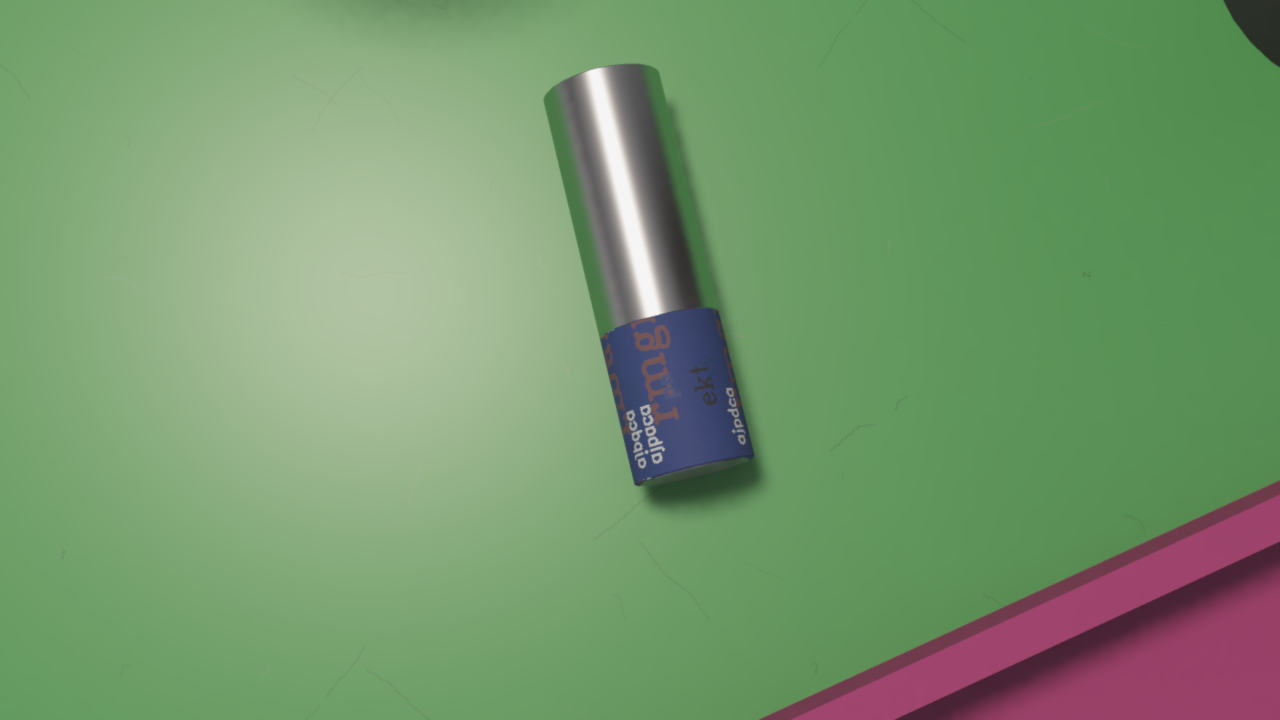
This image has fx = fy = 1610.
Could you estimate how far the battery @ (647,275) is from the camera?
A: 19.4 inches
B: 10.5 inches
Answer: B
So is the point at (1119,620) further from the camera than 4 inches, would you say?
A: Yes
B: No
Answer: A
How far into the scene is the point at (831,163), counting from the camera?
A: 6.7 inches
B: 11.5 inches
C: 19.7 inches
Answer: B
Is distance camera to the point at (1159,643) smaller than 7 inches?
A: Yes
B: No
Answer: B
